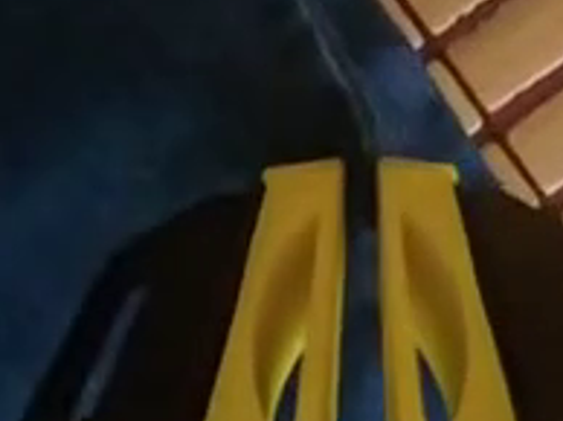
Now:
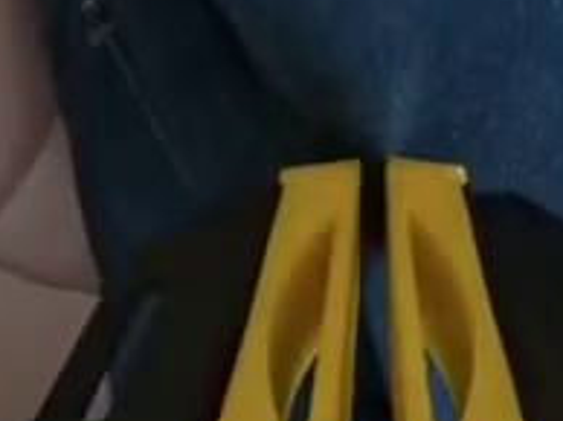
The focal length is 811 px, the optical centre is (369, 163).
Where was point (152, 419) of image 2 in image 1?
on the gripper
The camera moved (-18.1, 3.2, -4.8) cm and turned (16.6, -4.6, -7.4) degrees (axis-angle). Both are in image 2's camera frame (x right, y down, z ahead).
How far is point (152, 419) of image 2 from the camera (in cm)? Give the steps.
In image 1: it moves with the camera, so can't triangulate
Depth by eye ≈ 7.8 cm
